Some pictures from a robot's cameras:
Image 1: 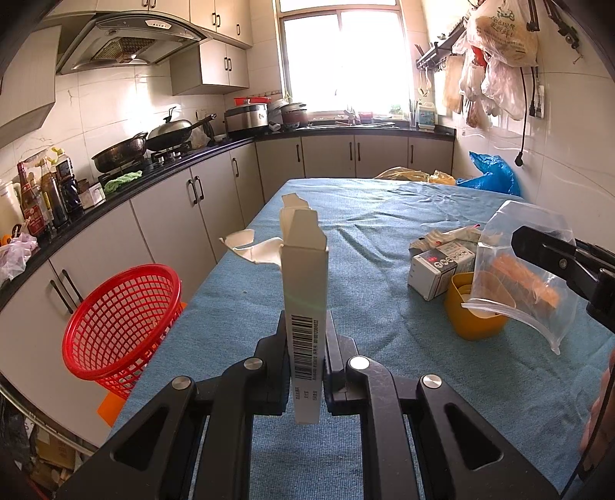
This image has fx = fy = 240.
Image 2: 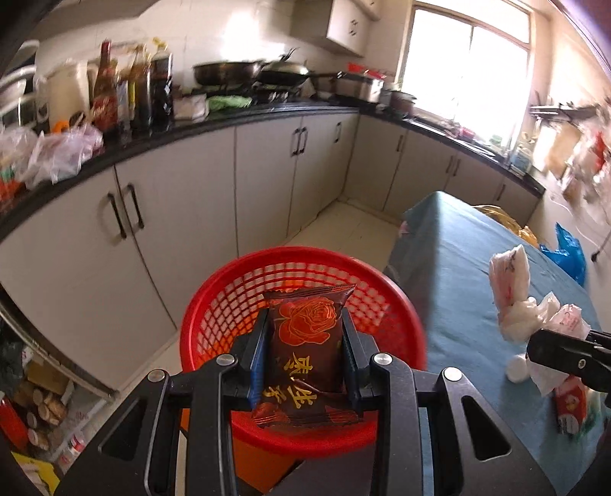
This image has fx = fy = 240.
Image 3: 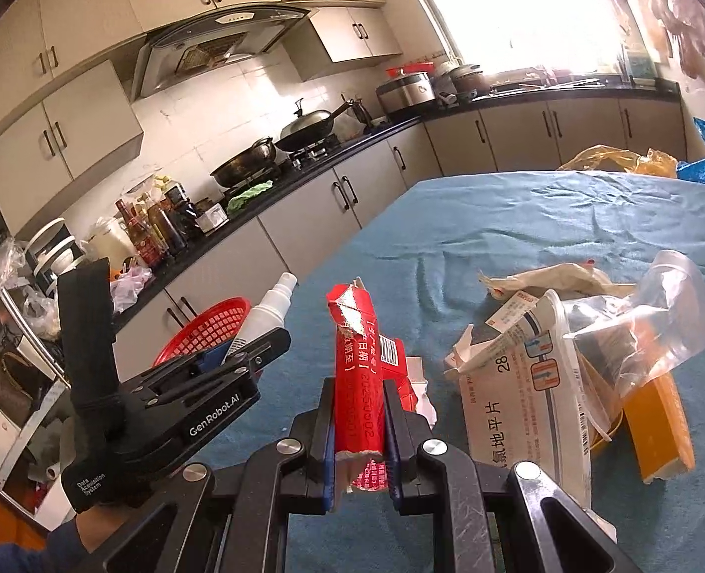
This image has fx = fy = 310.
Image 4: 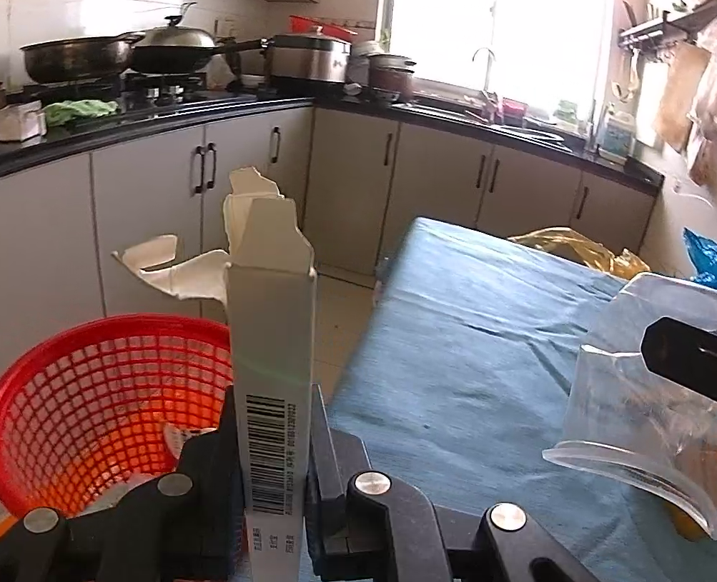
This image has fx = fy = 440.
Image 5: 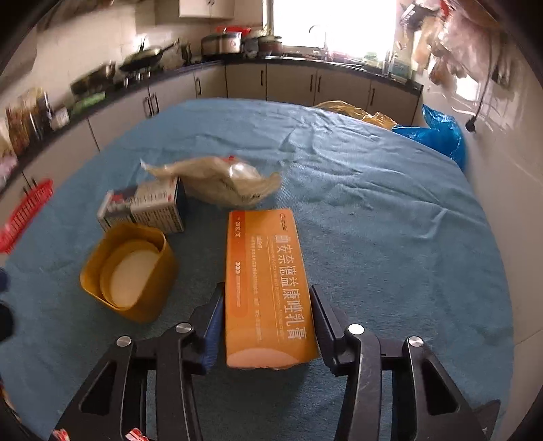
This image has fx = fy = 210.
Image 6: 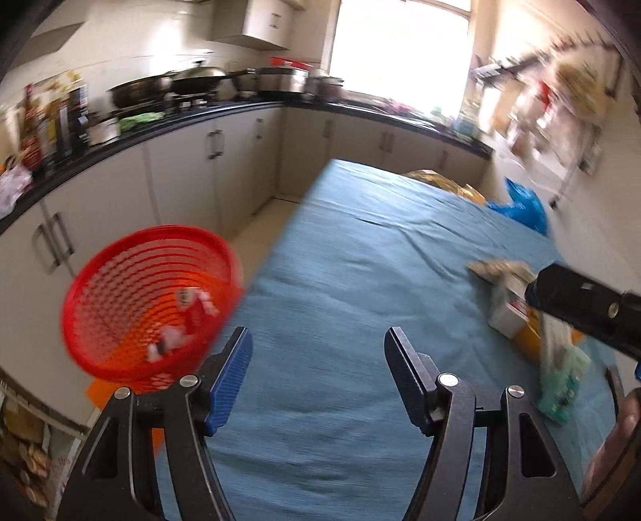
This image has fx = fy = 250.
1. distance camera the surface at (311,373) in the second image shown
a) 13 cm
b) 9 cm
b)
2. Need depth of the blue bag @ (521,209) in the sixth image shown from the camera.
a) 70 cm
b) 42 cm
a)
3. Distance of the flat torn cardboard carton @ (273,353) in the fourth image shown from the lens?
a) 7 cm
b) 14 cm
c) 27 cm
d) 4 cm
a)
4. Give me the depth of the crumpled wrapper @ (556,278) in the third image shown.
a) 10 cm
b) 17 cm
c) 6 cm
b)
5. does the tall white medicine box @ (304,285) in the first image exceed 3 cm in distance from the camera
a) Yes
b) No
a)
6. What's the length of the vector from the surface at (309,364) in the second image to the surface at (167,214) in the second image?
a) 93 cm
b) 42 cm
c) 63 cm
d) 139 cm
c)
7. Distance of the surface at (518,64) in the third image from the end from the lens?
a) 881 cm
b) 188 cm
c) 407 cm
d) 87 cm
b)
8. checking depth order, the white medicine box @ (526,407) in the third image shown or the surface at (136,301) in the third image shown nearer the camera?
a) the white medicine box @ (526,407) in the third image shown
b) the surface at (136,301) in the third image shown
a)
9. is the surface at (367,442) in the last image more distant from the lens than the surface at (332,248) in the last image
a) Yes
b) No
b)
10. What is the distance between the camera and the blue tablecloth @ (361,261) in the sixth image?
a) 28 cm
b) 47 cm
a)
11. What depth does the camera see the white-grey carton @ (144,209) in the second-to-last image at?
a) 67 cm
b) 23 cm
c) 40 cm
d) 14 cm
d)
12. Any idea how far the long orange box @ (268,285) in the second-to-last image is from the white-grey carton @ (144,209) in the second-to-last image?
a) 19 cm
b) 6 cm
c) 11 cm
c)
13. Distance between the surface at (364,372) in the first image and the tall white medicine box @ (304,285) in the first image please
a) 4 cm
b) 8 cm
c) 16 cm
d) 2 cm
a)
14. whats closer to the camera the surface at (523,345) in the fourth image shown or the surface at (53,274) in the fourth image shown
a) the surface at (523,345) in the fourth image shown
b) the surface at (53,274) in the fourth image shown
a)
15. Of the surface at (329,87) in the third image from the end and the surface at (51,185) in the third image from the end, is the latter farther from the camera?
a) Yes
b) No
b)
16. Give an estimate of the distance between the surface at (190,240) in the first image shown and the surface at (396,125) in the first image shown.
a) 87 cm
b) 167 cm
b)
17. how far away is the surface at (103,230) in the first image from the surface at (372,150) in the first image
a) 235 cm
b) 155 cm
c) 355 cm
b)
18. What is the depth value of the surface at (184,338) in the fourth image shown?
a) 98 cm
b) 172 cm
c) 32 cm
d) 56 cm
c)
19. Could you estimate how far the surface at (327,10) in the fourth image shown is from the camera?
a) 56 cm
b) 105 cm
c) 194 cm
c)
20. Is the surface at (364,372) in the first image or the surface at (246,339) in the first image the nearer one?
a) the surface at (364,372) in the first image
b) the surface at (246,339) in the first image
a)
